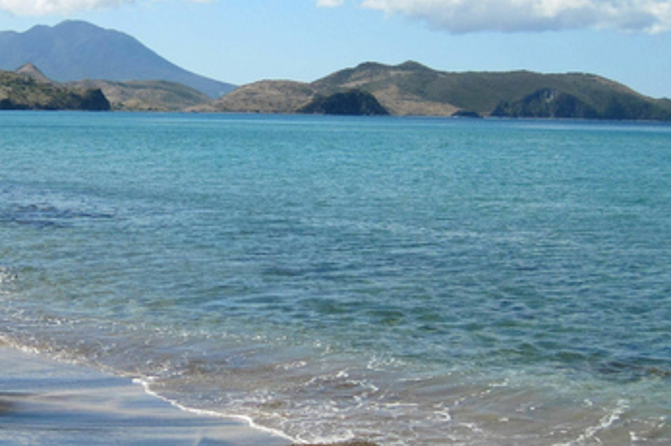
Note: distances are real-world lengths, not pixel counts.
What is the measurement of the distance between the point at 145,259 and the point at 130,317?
19.6 ft

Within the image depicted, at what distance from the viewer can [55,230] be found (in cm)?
2593

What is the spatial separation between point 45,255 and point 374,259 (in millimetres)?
7924

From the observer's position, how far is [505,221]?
33.0 metres

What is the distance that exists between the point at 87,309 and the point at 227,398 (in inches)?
218

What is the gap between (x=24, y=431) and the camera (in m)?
9.19

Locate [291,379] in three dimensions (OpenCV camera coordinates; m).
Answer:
(-0.62, 2.10, 12.55)

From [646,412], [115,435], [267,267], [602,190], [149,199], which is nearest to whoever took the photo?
[115,435]

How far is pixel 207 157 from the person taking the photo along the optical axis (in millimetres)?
69989

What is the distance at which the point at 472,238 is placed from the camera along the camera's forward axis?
91.2 feet

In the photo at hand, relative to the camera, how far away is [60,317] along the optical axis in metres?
15.4

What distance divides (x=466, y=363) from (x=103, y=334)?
18.2 ft

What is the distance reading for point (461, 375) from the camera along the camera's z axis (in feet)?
42.9

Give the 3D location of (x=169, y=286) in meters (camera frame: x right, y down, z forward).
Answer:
(-3.34, 1.29, 18.33)

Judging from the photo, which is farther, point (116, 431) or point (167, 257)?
point (167, 257)

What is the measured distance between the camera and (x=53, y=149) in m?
74.1

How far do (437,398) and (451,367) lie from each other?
1490 mm

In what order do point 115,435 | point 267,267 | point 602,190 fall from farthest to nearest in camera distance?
point 602,190, point 267,267, point 115,435

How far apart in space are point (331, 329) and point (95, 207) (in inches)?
757

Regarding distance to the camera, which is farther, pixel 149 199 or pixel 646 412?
pixel 149 199

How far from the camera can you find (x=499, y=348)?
48.1 feet

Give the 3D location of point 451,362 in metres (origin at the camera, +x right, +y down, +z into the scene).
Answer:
(1.60, 1.98, 13.74)

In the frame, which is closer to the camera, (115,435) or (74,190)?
(115,435)
